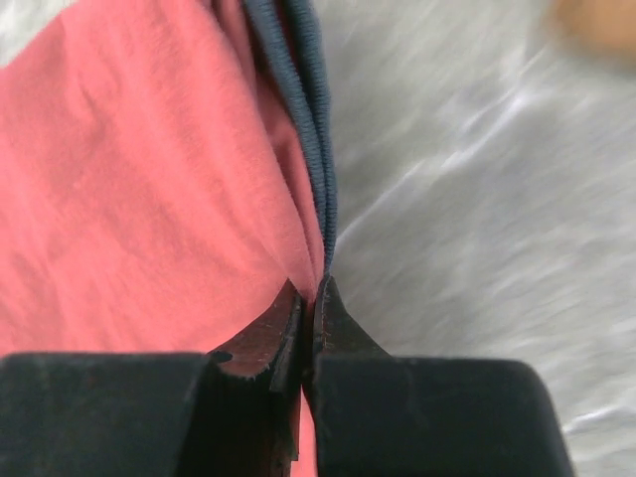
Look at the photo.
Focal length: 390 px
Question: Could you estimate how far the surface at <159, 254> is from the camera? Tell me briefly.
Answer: Somewhere near 183 millimeters.

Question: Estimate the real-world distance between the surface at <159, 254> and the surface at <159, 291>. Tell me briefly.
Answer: Somewhere around 18 millimeters.

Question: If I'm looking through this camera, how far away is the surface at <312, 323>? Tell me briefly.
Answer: Somewhere near 101 millimeters.

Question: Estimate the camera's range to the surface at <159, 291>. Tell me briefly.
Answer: Roughly 186 millimeters from the viewpoint.

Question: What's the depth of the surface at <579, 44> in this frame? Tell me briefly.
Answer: 191 millimeters.

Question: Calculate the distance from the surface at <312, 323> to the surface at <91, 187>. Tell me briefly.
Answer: About 140 millimeters.

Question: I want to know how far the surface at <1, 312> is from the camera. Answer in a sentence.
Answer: That's 197 millimeters.

